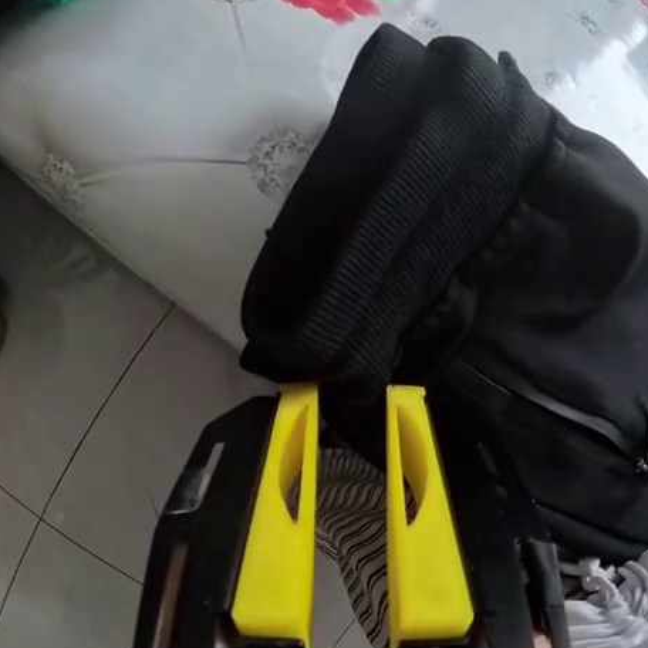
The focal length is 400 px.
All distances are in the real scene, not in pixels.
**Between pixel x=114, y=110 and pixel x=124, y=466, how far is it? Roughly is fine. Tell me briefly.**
approx 90 centimeters

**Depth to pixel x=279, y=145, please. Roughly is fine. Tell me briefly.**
Depth: 17 centimeters.

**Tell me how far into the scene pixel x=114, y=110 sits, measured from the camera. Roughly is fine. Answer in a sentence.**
Pixel x=114, y=110 sits about 16 centimeters away.

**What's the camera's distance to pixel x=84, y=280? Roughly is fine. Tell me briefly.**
Roughly 87 centimeters from the viewpoint.

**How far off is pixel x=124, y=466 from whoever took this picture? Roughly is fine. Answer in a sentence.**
It's about 85 centimeters away.

